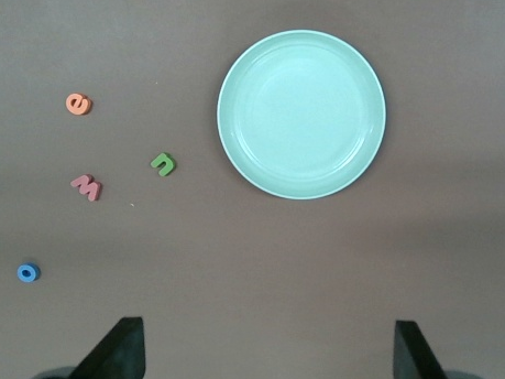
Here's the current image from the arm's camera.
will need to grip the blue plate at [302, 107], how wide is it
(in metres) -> 0.197
